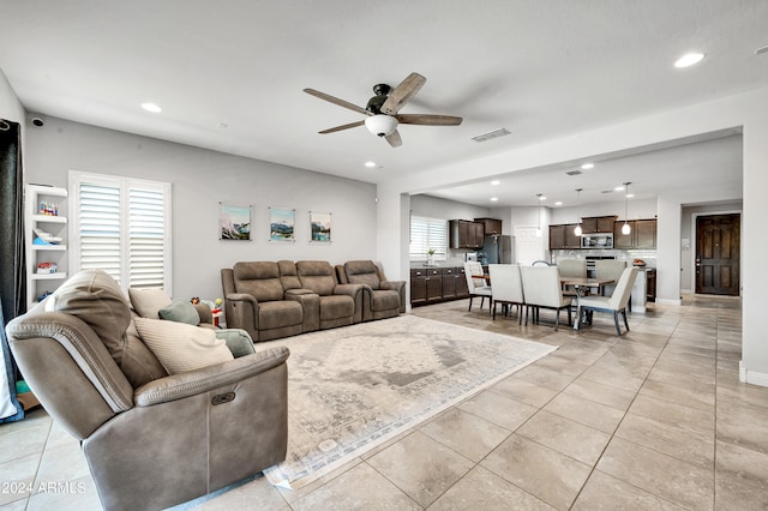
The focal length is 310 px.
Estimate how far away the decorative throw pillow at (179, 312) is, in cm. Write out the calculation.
Endpoints: (158, 312), (200, 319)
True size ≈ 33.7 cm
Apparent size = √((200 - 158)² + (319 - 312)²) = 43 px
Distance = focal length × true size / apparent size = 310 × 33.7 / 43 = 243.0 cm
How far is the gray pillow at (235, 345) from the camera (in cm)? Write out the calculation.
Endpoints: (221, 328), (244, 356)
True size ≈ 21.7 cm
Apparent size = √((244 - 221)² + (356 - 328)²) = 36 px
Distance = focal length × true size / apparent size = 310 × 21.7 / 36 = 186.9 cm
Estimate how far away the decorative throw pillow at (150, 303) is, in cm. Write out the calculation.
Endpoints: (130, 301), (171, 301)
True size ≈ 33.7 cm
Apparent size = 171 - 130 = 41 px
Distance = focal length × true size / apparent size = 310 × 33.7 / 41 = 254.8 cm
